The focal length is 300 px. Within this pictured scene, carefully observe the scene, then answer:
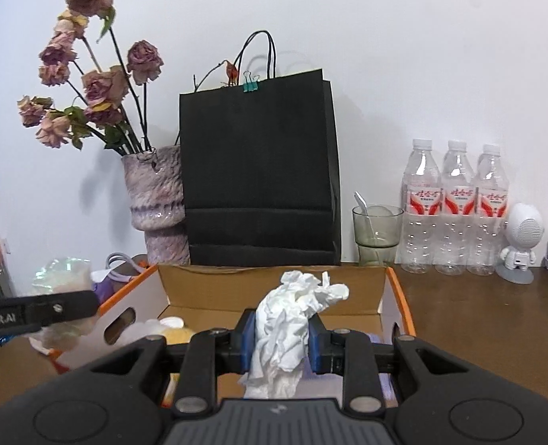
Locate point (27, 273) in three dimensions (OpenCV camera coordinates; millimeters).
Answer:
(-1195, 212, 1043)

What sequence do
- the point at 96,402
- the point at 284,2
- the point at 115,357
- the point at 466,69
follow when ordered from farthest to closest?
the point at 284,2, the point at 466,69, the point at 115,357, the point at 96,402

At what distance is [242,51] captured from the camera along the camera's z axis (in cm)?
46.5

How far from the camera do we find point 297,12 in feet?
1.460

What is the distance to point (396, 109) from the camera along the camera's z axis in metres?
0.449

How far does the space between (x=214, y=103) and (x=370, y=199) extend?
0.314m

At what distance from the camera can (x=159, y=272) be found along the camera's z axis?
0.413 metres

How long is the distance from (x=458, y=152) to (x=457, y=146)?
10mm

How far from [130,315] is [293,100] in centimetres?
36.6

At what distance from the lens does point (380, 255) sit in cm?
46.0

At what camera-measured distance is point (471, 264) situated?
0.436 meters

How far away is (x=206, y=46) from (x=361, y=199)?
1.415 feet

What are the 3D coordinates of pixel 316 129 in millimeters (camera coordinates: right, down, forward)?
(57, -128, 389)

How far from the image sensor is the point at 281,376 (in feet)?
0.355

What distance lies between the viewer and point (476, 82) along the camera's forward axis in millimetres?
383

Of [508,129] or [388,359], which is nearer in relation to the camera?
[388,359]

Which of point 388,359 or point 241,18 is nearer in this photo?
point 388,359

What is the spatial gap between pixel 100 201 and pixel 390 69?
0.766 metres

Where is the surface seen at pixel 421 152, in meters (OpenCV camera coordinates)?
(0.235, -0.117, 0.426)

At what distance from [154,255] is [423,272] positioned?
505 mm

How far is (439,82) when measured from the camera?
0.409 m

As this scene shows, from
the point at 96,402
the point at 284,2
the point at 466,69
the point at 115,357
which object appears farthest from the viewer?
the point at 284,2

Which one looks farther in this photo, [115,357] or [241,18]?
[241,18]
